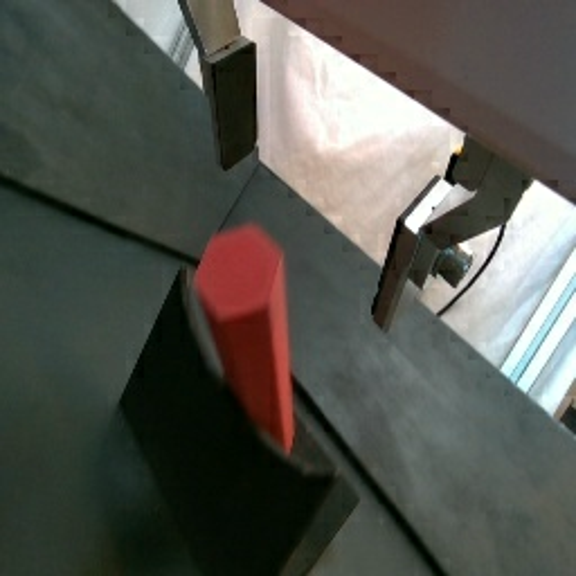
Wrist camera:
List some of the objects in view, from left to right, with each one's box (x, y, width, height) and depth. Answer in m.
black block holder: [122, 270, 236, 306]; 0.161 m
red hexagonal block: [194, 225, 101, 227]; 0.126 m

